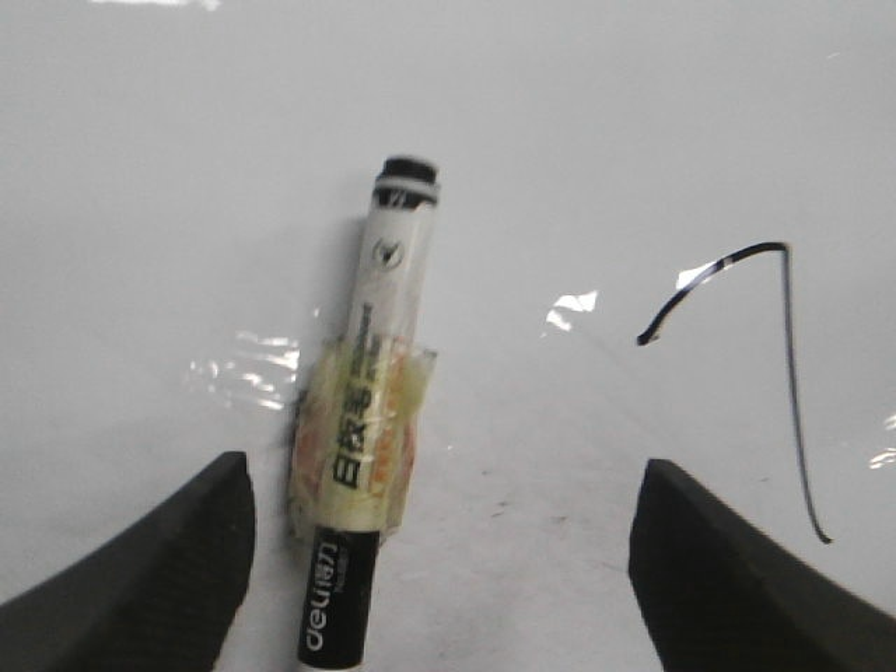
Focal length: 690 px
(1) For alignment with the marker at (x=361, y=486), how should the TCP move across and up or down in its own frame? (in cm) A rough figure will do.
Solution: Move the gripper 2 centimetres left and 2 centimetres down.
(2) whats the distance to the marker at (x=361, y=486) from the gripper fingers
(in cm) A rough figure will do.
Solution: Around 4 centimetres to the marker at (x=361, y=486).
